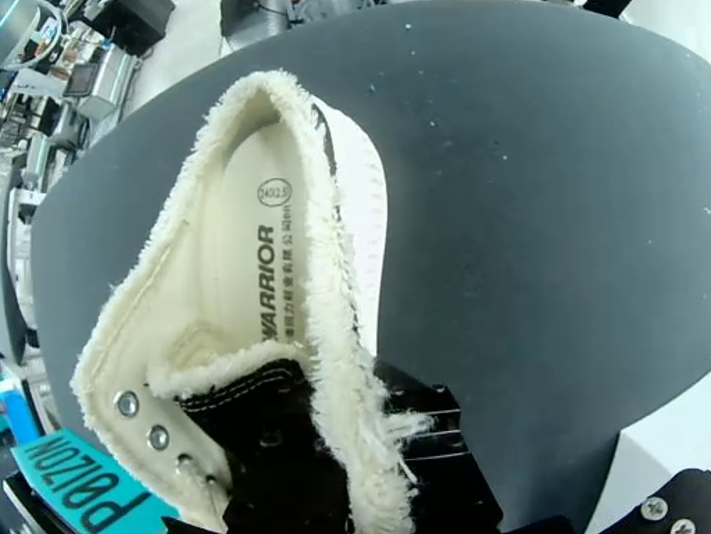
- The point at (475, 238) vs the point at (296, 17), which is nearer the lens?
- The point at (475, 238)
- Report the depth value at the point at (446, 228). [centimetres]
- Roughly 15.8 centimetres
- For this image, determine the depth of the point at (506, 426). [centimetres]
- Roughly 15.1 centimetres
- Range to the point at (365, 123)? [centimetres]
- Roughly 16.6 centimetres
